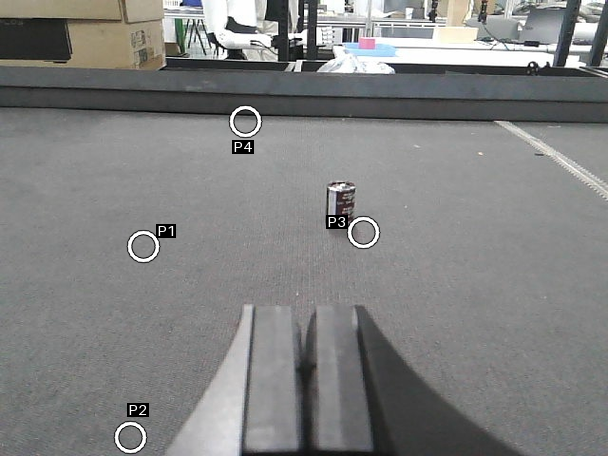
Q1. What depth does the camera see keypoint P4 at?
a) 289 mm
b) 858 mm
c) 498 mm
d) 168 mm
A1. b)

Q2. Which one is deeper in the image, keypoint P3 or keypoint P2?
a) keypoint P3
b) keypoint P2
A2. a)

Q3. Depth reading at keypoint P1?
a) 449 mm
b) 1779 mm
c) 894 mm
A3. a)

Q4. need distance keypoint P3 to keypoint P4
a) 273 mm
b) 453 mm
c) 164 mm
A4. b)

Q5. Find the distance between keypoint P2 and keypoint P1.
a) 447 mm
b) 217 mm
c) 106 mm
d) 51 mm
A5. b)

